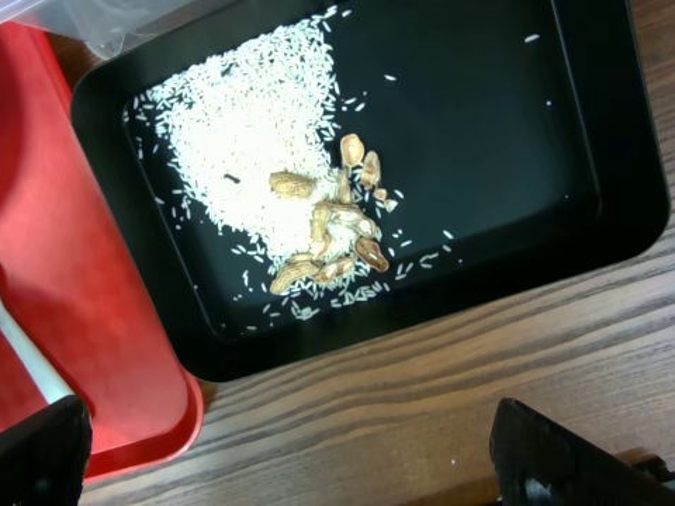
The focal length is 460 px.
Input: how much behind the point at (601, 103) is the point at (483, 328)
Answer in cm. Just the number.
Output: 4.6
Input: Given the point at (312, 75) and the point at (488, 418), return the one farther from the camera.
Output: point at (488, 418)
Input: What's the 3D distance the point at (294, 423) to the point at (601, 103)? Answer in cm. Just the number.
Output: 26.2
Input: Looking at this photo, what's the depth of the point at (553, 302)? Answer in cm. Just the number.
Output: 29.0
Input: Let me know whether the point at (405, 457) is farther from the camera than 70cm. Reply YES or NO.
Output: NO
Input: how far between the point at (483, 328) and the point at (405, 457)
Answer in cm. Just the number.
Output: 10.4
